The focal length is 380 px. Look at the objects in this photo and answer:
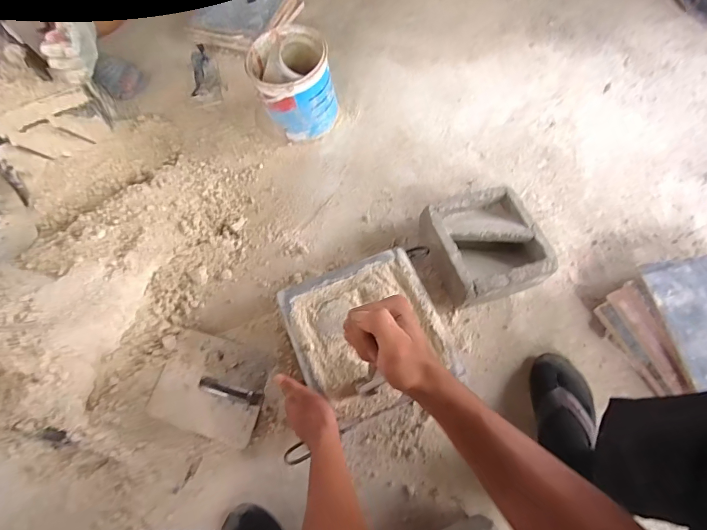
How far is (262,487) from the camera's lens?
62.8cm

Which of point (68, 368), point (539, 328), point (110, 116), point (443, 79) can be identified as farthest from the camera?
point (443, 79)

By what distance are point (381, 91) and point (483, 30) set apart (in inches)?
14.81

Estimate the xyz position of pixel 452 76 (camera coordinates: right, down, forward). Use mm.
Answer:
(256, -489, 973)

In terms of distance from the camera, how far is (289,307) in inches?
24.63

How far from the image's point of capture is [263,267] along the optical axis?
78.9 cm

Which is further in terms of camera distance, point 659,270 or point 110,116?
point 110,116

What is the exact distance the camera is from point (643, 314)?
67.1cm

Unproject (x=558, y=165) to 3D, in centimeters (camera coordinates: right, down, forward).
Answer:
(47.9, -23.3, 88.0)

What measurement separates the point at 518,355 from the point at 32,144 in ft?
3.532

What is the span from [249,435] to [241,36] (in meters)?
0.996

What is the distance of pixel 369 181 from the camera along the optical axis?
86.8 cm

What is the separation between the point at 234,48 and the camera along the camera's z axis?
41.62 inches

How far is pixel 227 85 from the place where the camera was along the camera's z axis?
101.9cm

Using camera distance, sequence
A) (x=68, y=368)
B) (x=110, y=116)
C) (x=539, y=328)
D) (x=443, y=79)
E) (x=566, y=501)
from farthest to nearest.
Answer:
(x=443, y=79) > (x=110, y=116) > (x=539, y=328) > (x=68, y=368) > (x=566, y=501)

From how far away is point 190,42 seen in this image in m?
1.087

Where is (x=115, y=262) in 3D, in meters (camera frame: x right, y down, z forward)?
(-0.448, -0.005, 0.710)

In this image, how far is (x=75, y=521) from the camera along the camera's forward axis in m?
0.613

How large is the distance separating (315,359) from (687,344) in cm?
61.9

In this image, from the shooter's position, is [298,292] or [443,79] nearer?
[298,292]

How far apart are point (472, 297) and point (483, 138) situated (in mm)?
445

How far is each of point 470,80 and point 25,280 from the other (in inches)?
41.85

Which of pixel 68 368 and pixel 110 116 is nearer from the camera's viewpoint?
pixel 68 368
